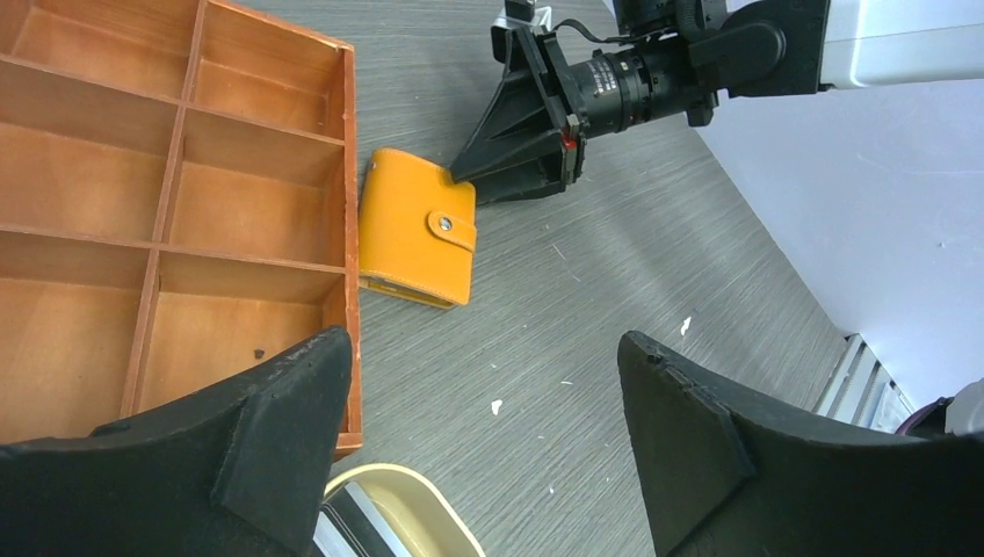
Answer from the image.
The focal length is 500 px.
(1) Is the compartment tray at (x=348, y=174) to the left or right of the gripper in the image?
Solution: left
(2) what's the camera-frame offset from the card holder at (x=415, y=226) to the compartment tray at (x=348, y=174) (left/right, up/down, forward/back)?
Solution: 1.2 inches to the left, 1.0 inches up, 1.7 inches back
